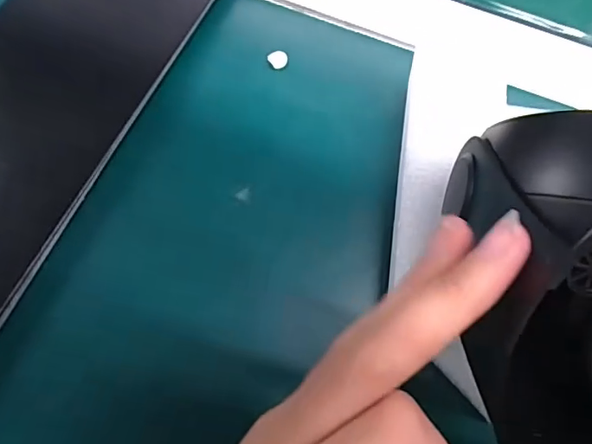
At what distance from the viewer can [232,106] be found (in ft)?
0.925

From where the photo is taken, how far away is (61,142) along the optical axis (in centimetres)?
33.8

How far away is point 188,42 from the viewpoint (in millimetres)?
293

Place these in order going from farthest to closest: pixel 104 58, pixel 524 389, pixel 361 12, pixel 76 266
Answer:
pixel 104 58
pixel 361 12
pixel 76 266
pixel 524 389

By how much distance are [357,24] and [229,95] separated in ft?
0.276

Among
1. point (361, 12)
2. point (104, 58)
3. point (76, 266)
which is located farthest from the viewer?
point (104, 58)

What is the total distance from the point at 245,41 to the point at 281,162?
7.7 cm

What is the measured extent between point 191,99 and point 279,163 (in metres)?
0.060

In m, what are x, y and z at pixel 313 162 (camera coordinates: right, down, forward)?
(0.010, -0.031, 0.269)

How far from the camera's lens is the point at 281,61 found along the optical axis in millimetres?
288

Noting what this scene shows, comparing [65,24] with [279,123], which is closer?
[279,123]

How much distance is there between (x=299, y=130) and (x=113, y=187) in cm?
9.8

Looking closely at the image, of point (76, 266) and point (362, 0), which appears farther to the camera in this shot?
point (362, 0)

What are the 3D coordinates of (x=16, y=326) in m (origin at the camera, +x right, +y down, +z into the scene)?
(-0.127, 0.048, 0.254)

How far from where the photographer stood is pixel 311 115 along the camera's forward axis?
27.9cm

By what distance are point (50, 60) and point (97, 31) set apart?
34 millimetres

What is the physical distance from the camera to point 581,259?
99 mm

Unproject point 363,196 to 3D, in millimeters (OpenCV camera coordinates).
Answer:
(35, -13, 259)

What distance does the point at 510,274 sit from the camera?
109 mm

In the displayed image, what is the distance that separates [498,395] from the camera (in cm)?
13.1

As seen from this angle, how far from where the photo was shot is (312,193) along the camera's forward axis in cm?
26.3
